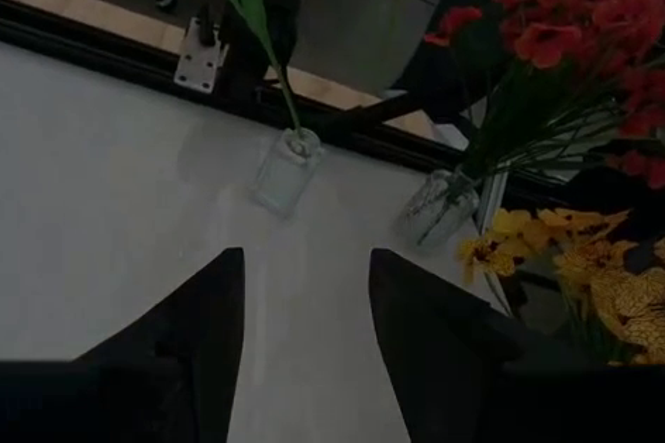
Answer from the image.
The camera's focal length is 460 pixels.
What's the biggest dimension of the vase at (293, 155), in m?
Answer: 0.098
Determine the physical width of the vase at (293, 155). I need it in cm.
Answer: 5.0
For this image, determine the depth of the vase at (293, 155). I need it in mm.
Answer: 479
